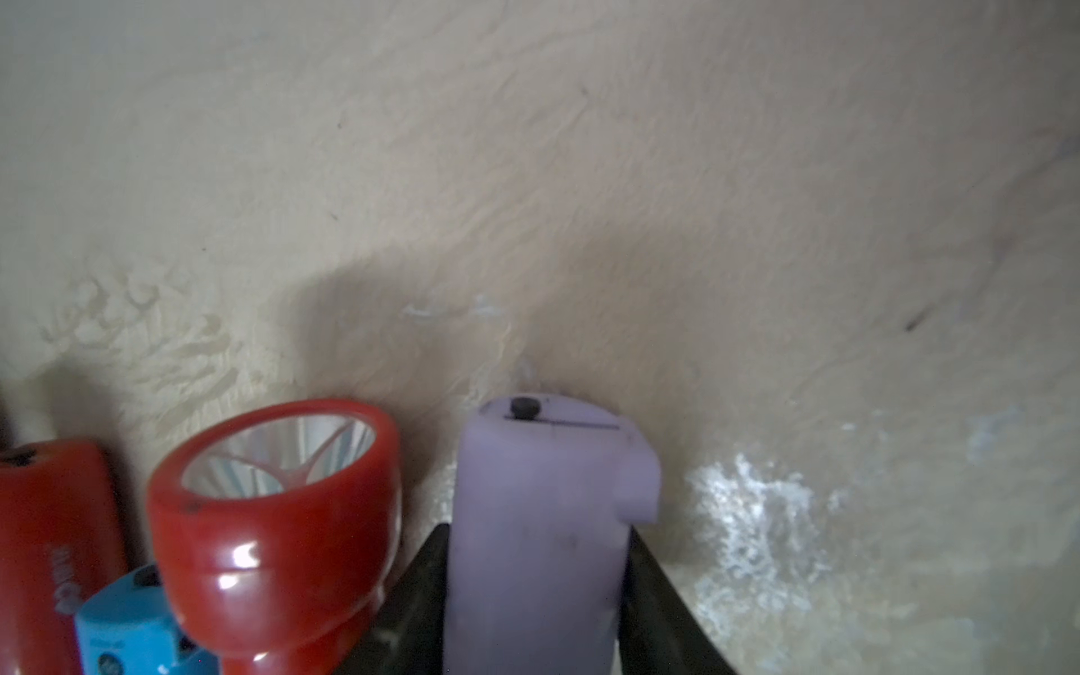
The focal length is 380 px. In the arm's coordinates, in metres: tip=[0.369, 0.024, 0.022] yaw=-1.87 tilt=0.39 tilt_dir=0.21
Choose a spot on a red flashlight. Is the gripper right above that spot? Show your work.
Red flashlight: at (274, 514)
Spot straight below the gripper: (536, 551)
Offset right in the image ≈ -0.039 m
Offset up in the image ≈ 0.025 m
Image right, in the arm's axes = (cos(yaw), sin(yaw)) = (cos(-1.87), sin(-1.87)) = (-0.295, -0.956)
Image up, in the arm's axes = (-sin(yaw), cos(yaw)) = (0.956, -0.295)
Move = offset right · image right + offset up · image up = -0.039 · (-0.295, -0.956) + 0.025 · (0.956, -0.295) = (0.035, 0.030) m
Goal = tip + move = (0.369, 0.024) + (0.035, 0.030) = (0.404, 0.054) m
Length of the move = √(0.035² + 0.030²) = 0.046 m
Lined up (within 0.02 m)? 0.046 ≥ 0.02, so no
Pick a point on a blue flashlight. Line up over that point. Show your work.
Blue flashlight: at (125, 625)
Spot straight below the gripper: (536, 551)
Offset right in the image ≈ -0.106 m
Offset up in the image ≈ -0.022 m
Image right, in the arm's axes = (cos(yaw), sin(yaw)) = (cos(-1.87), sin(-1.87)) = (-0.295, -0.956)
Image up, in the arm's axes = (-sin(yaw), cos(yaw)) = (0.956, -0.295)
Move = offset right · image right + offset up · image up = -0.106 · (-0.295, -0.956) + (-0.022) · (0.956, -0.295) = (0.010, 0.108) m
Goal = tip + move = (0.369, 0.024) + (0.010, 0.108) = (0.379, 0.132) m
Length of the move = √(0.010² + 0.108²) = 0.108 m
Lined up to begin with (within 0.02 m)? 0.108 ≥ 0.02, so no
